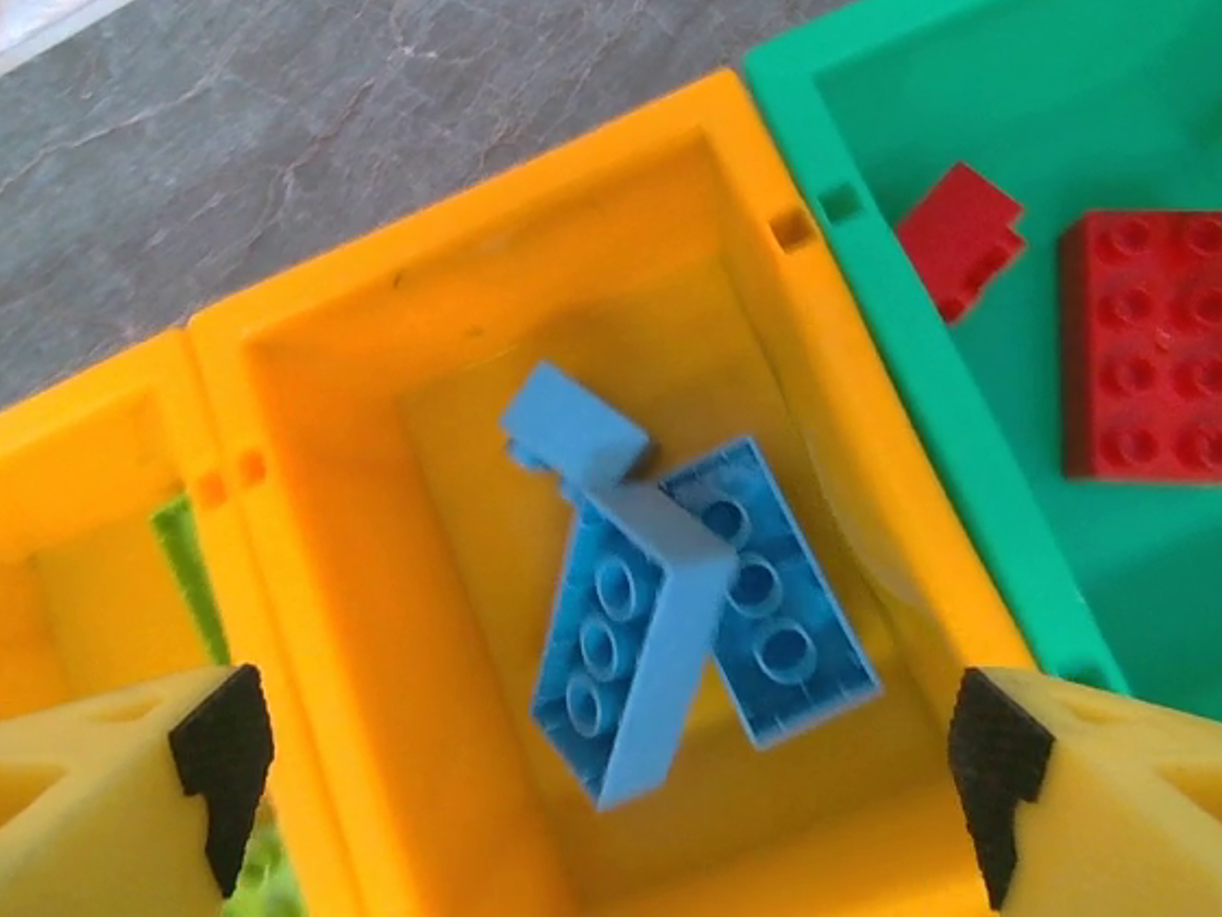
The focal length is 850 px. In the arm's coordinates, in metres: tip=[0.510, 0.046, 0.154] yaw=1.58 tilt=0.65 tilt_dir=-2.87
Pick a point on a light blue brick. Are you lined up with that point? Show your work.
Light blue brick: pixel (630, 634)
Spot straight below the gripper: (688, 625)
Error right in the picture ~ -0.013 m
Error up in the picture ~ -0.003 m
Picture right, in the arm's axes = (cos(yaw), sin(yaw)) = (cos(1.58), sin(1.58)) = (-0.009, 1.000)
Picture up, in the arm's axes = (-sin(yaw), cos(yaw)) = (-1.000, -0.009)
Move = error right * picture right + error up * picture up = -0.013 * (-0.009, 1.000) + (-0.003) * (-1.000, -0.009) = (0.003, -0.013) m
New position = tip + move = (0.510, 0.046) + (0.003, -0.013) = (0.513, 0.033) m
Distance to move = sqrt(0.003**2 + (-0.013)**2) = 0.013 m
Lined up (within 0.02 m)? 0.013 < 0.02, so yes
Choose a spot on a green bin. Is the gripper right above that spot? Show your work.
Green bin: pixel (913, 406)
Spot straight below the gripper: (688, 625)
Error right in the picture ~ 0.042 m
Error up in the picture ~ 0.041 m
Picture right, in the arm's axes = (cos(yaw), sin(yaw)) = (cos(1.58), sin(1.58)) = (-0.009, 1.000)
Picture up, in the arm's axes = (-sin(yaw), cos(yaw)) = (-1.000, -0.009)
Move = error right * picture right + error up * picture up = 0.042 * (-0.009, 1.000) + 0.041 * (-1.000, -0.009) = (-0.041, 0.042) m
New position = tip + move = (0.510, 0.046) + (-0.041, 0.042) = (0.469, 0.088) m
Distance to move = sqrt((-0.041)**2 + 0.042**2) = 0.059 m
Lined up (within 0.02 m)? 0.059 >= 0.02, so no
